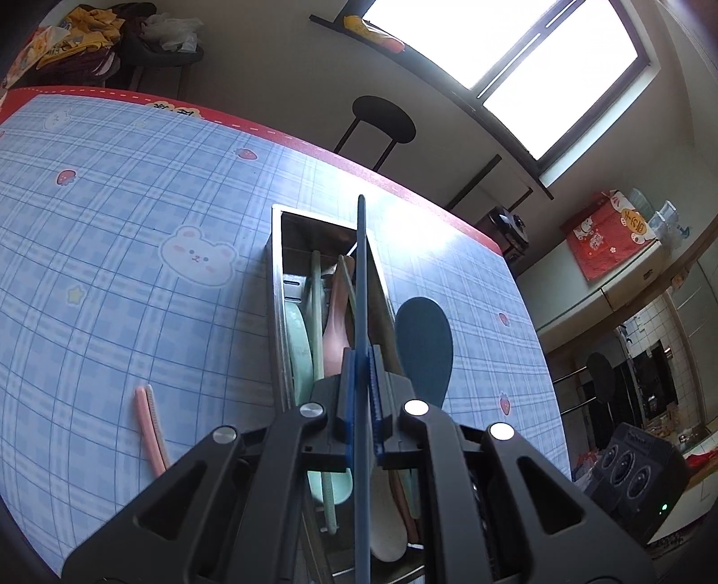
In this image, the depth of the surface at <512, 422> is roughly 28 centimeters.
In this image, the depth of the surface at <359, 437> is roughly 11 centimeters.
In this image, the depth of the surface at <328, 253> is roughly 26 centimeters.
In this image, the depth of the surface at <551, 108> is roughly 99 centimeters.
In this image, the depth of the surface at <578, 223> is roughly 133 centimeters.
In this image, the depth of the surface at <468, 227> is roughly 54 centimeters.
